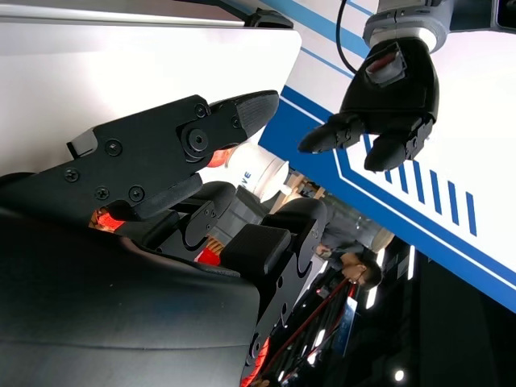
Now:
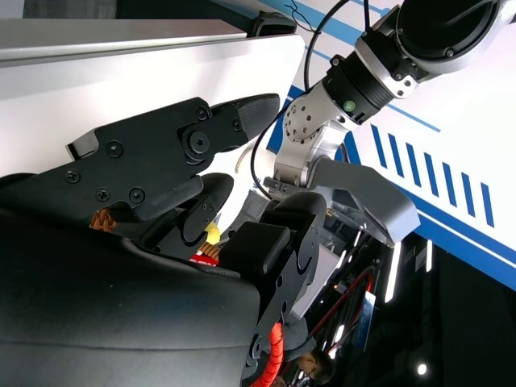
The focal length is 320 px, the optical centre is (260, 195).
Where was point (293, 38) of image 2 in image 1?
[291, 33]
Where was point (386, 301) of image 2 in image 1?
[367, 307]
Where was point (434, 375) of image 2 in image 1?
[410, 381]
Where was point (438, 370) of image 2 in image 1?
[414, 376]
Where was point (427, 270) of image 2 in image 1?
[409, 278]
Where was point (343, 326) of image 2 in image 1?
[323, 330]
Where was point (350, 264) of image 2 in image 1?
[333, 269]
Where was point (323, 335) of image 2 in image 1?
[304, 340]
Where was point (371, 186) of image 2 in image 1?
moved
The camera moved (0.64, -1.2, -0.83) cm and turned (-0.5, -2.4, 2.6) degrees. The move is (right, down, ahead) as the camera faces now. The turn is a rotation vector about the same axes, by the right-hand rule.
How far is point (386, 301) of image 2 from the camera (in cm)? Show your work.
Same point in image 1: (367, 307)
Lens distortion: small
Without the rotation = (367, 307) rotated by (0.5, 2.4, -2.6) degrees = (387, 300)
Shift in x = 387 − 386 = 1 px, too small to triangulate
Estimated depth ≈ 449.9 cm
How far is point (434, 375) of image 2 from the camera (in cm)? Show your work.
Same point in image 1: (410, 381)
Lens distortion: small
Without the rotation = (410, 381) rotated by (0.5, 2.4, -2.6) degrees = (434, 374)
Shift in y = 374 − 375 = -1 px, too small to triangulate
Estimated depth ≈ 307.4 cm
